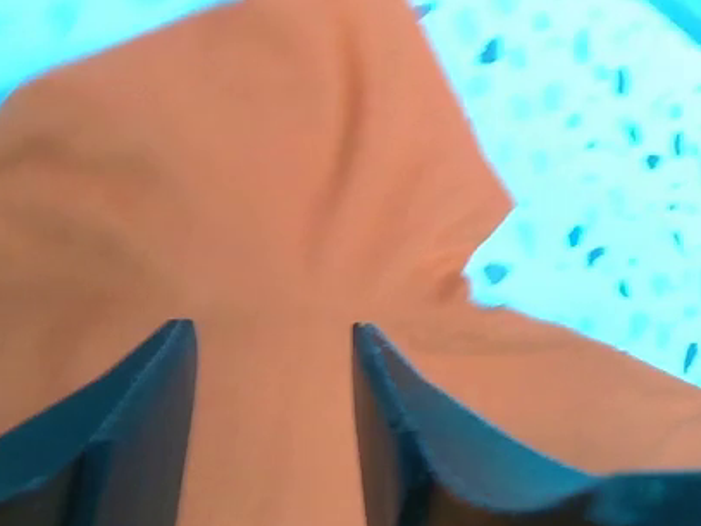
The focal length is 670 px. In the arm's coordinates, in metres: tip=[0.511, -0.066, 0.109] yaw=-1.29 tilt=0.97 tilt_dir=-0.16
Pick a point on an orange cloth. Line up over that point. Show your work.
Orange cloth: at (260, 173)
Where the gripper would land: (131, 293)
Offset right in the image ≈ 0.050 m
Offset up in the image ≈ 0.044 m
Image right, in the arm's axes = (cos(yaw), sin(yaw)) = (cos(-1.29), sin(-1.29)) = (0.277, -0.961)
Image up, in the arm's axes = (-sin(yaw), cos(yaw)) = (0.961, 0.277)
Move = offset right × image right + offset up × image up = 0.050 × (0.277, -0.961) + 0.044 × (0.961, 0.277) = (0.056, -0.036) m
New position = tip + move = (0.511, -0.066) + (0.056, -0.036) = (0.567, -0.102) m
Length of the move = √(0.056² + (-0.036)²) = 0.067 m
Lined up before moving (within 0.02 m)? 0.067 ≥ 0.02, so no
